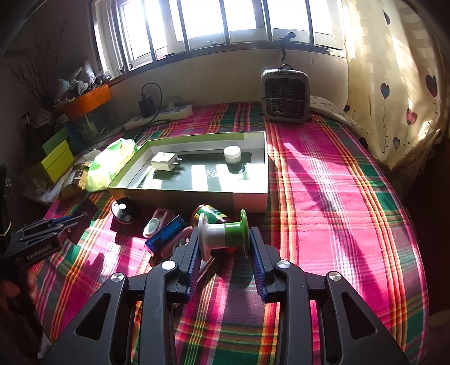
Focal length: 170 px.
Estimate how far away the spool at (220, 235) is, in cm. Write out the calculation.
Real size ~ 3.0 cm
Edge pixels: (198, 237), (248, 233)
Apparent size = sqrt((248 - 198)**2 + (237 - 233)**2) = 50 px
Distance from the camera = focal length * real size / apparent size = 170 * 3.0 / 50 = 10.2 cm
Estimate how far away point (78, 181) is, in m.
0.293
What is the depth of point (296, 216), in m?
0.193
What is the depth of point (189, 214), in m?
0.220
